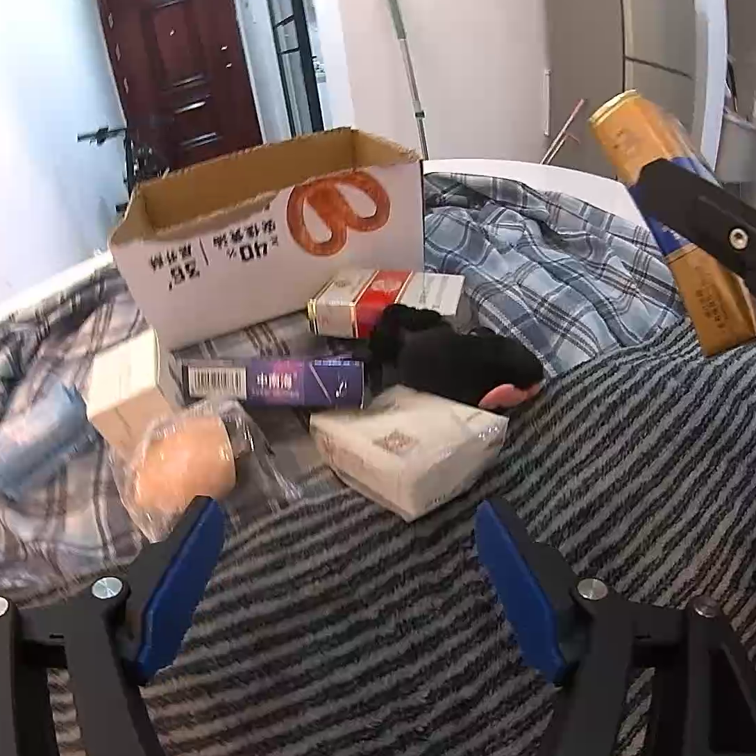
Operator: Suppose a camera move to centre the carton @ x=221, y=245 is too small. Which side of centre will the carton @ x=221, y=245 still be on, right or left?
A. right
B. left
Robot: B
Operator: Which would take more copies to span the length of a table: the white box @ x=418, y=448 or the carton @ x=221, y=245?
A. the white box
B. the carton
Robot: A
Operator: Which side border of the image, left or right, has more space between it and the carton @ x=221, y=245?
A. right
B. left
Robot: A
